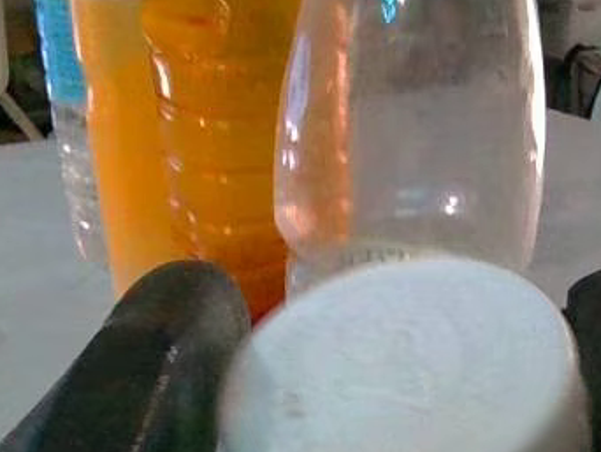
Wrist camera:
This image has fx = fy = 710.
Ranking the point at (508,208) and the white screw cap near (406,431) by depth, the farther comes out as the point at (508,208).
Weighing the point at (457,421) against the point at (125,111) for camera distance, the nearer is the point at (457,421).
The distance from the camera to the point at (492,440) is 66 mm.
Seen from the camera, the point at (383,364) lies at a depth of 78 mm.
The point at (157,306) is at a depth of 83 mm.
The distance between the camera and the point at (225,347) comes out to 89 mm.
